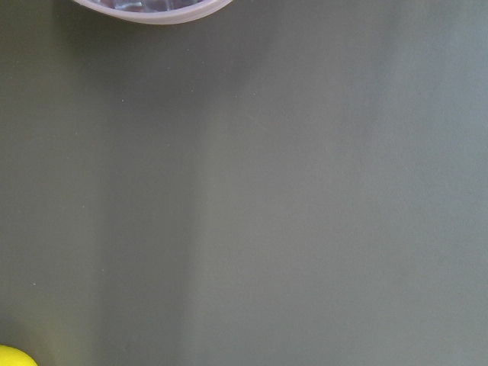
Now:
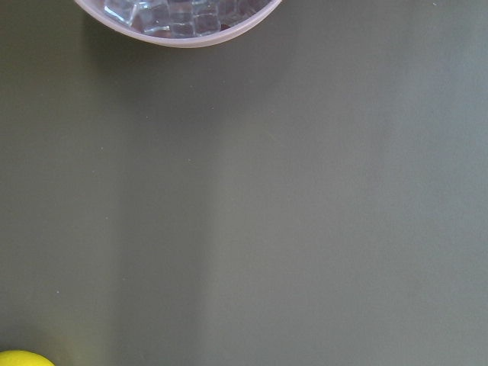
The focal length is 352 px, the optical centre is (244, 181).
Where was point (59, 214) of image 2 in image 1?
[33, 204]
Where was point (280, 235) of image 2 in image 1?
[264, 223]
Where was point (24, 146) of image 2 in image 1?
out of view
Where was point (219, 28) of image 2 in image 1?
[194, 3]
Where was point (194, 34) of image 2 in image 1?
[169, 10]
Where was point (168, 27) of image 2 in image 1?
[140, 3]
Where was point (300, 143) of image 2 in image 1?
[283, 127]
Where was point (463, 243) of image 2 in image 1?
[449, 228]
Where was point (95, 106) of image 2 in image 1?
[67, 89]
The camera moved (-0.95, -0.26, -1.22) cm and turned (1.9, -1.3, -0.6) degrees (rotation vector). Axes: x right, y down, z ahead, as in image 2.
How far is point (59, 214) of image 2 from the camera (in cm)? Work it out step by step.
In image 1: (33, 204)
Lens distortion: small
Without the rotation = (33, 204) rotated by (-1.9, 1.3, 0.6) degrees = (43, 213)
Disparity in x = 43 - 59 = -16 px
Pixels from centre = 43 - 244 = -201 px
Depth = (focal length · move right - pixels from centre · move ahead) / disparity = (352 · (-0.95) - (-201) · (-1.22)) / (-16) = (-334.4 - 245.22) / (-16) = -579.62 / (-16) = 36.2 cm
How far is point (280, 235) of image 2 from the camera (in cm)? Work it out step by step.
In image 1: (264, 223)
Lens distortion: small
Without the rotation = (264, 223) rotated by (-1.9, 1.3, 0.6) degrees = (272, 235)
Disparity in x = 272 - 280 = -8 px, too small to triangulate
Estimated depth ≈ 34.5 cm
